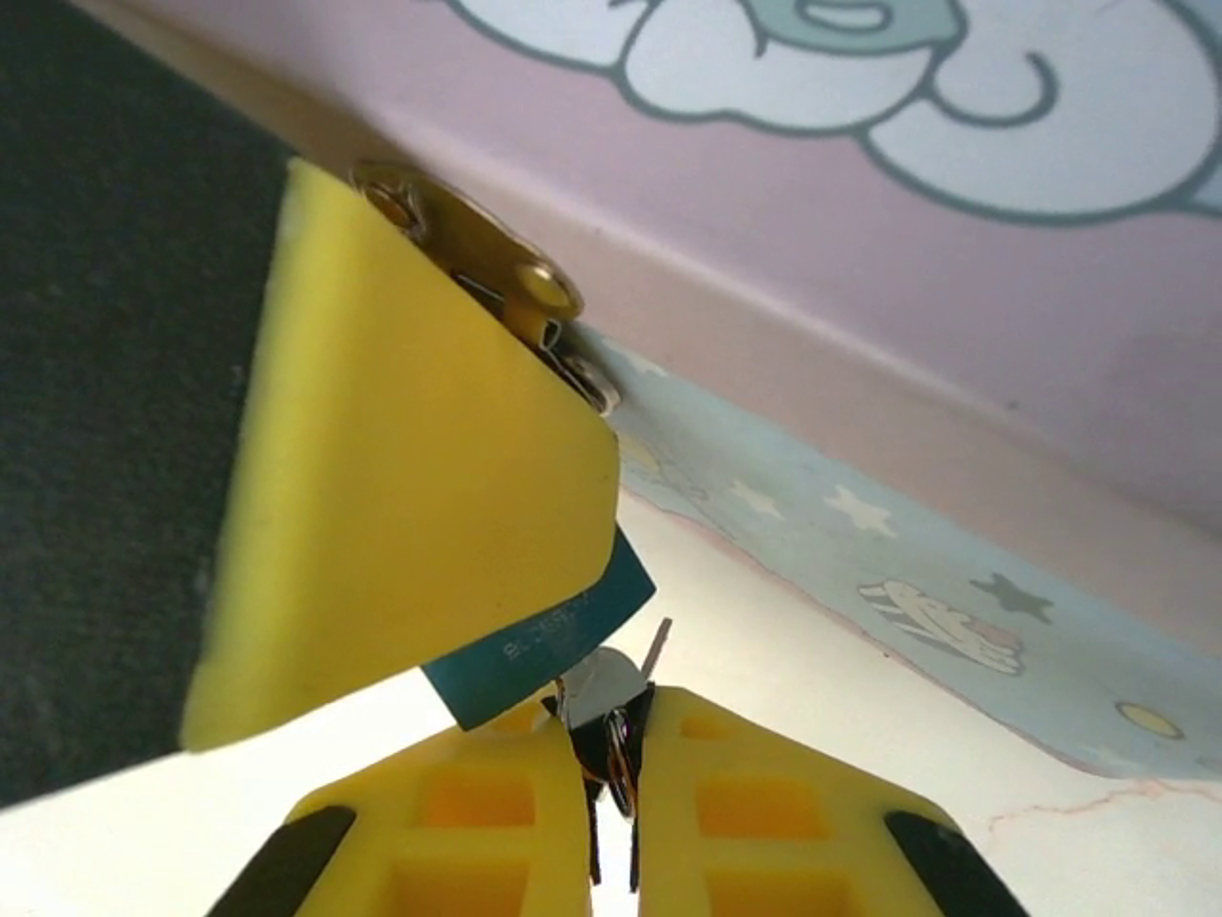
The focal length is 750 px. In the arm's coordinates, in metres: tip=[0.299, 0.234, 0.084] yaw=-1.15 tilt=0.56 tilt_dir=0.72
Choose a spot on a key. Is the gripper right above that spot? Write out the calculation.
Key: at (604, 688)
Spot straight below the gripper: (673, 636)
Offset right in the picture ≈ 0.000 m
Offset up in the picture ≈ 0.007 m, after correcting for the viewing angle (in raw pixels, the point is below the landing spot)
Picture right, in the arm's axes = (cos(yaw), sin(yaw)) = (cos(-1.15), sin(-1.15)) = (0.408, -0.913)
Picture up, in the arm's axes = (-sin(yaw), cos(yaw)) = (0.913, 0.408)
Move = offset right * picture right + offset up * picture up = 0.000 * (0.408, -0.913) + 0.007 * (0.913, 0.408) = (0.006, 0.003) m
Goal = tip + move = (0.299, 0.234) + (0.006, 0.003) = (0.305, 0.237) m
Length of the move = sqrt(0.006^2 + 0.003^2) = 0.007 m
Lined up (within 0.02 m)? 0.007 < 0.02, so yes
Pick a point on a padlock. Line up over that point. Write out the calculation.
Padlock: at (545, 635)
Spot straight below the gripper: (673, 636)
Offset right in the picture ≈ -0.004 m
Offset up in the picture ≈ 0.015 m
Picture right, in the arm's axes = (cos(yaw), sin(yaw)) = (cos(-1.15), sin(-1.15)) = (0.408, -0.913)
Picture up, in the arm's axes = (-sin(yaw), cos(yaw)) = (0.913, 0.408)
Move = offset right * picture right + offset up * picture up = -0.004 * (0.408, -0.913) + 0.015 * (0.913, 0.408) = (0.012, 0.010) m
Goal = tip + move = (0.299, 0.234) + (0.012, 0.010) = (0.311, 0.244) m
Length of the move = sqrt(0.012^2 + 0.010^2) = 0.016 m
Lined up already (within 0.02 m)? 0.016 < 0.02, so yes
